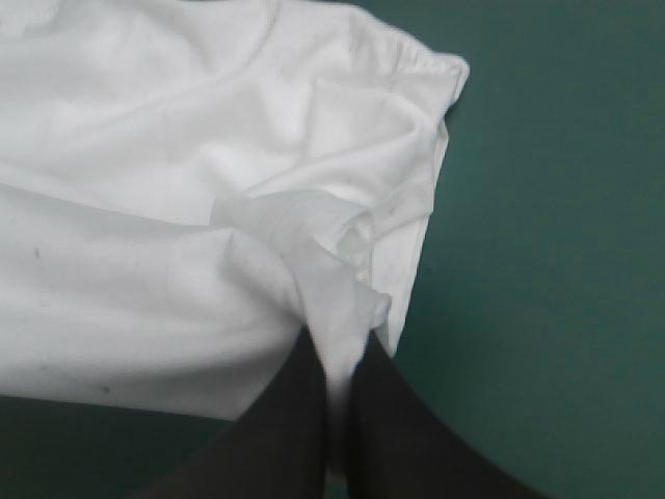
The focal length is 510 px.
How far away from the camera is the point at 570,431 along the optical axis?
0.237m

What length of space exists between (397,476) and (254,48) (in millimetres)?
235

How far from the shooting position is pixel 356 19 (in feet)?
0.862

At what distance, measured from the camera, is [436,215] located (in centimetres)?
25.1

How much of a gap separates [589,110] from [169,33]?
0.678ft

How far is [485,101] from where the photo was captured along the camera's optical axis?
25.2cm

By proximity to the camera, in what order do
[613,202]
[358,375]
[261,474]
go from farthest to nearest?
[613,202] → [358,375] → [261,474]

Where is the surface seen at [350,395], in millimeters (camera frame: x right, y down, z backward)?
(3, 30, -92)

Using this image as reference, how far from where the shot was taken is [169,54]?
256 mm

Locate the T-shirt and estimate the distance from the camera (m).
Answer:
[178, 208], 0.244 m

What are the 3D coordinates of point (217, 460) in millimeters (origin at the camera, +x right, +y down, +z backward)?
(-15, 30, -67)

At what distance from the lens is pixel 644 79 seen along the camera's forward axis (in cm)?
24.2

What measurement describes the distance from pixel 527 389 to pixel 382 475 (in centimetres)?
20.0

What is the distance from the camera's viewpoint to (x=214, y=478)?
0.062m

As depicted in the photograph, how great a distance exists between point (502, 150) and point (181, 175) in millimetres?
156

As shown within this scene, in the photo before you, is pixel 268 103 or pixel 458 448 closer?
pixel 458 448

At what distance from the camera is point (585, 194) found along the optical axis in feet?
0.795

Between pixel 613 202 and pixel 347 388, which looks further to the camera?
pixel 613 202
